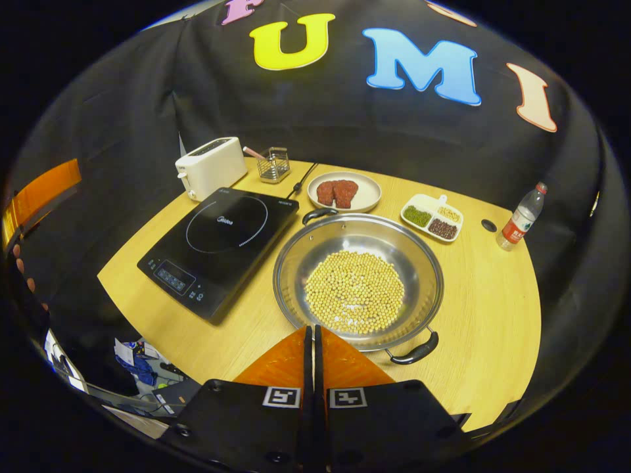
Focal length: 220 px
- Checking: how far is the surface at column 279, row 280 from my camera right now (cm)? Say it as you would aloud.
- thirty-one centimetres
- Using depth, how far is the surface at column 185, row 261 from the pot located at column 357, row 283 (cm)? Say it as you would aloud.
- thirty-three centimetres
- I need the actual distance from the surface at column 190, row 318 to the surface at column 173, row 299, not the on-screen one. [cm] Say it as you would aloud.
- seven centimetres
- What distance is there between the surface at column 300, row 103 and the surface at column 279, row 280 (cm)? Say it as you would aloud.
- sixty-four centimetres
